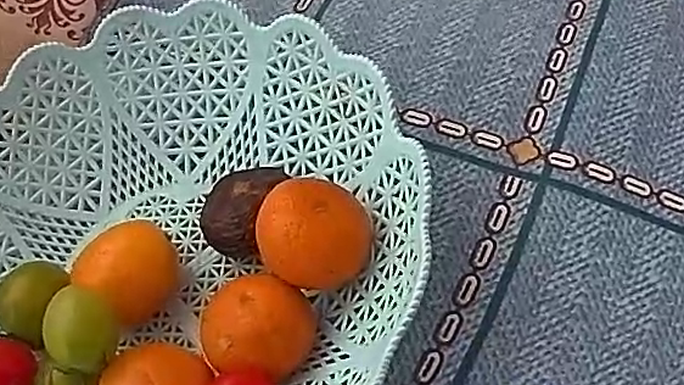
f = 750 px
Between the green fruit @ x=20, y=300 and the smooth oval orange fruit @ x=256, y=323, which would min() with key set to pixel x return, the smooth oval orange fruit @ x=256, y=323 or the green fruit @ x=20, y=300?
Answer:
The green fruit.
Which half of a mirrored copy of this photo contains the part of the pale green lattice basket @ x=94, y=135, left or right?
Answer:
Right.
